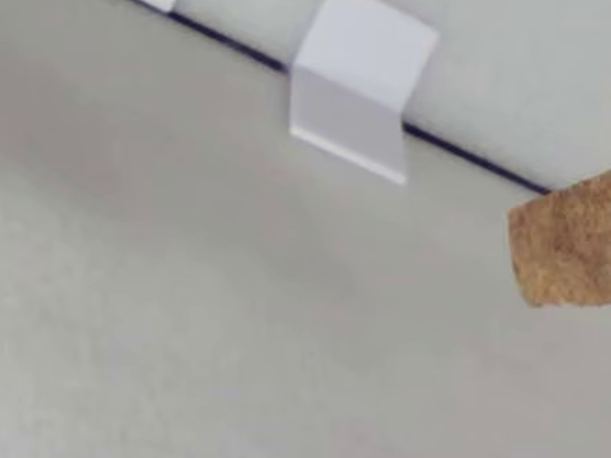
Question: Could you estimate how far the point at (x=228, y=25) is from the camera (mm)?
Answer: Around 557mm.

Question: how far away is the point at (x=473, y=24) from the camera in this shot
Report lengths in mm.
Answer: Close to 597mm.

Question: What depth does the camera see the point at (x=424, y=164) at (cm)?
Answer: 57.6cm or so.

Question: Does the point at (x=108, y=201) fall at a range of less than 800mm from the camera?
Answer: Yes

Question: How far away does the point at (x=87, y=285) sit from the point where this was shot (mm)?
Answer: It's 434mm away.

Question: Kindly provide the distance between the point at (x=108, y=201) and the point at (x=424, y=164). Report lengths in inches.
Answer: Roughly 7.8in.

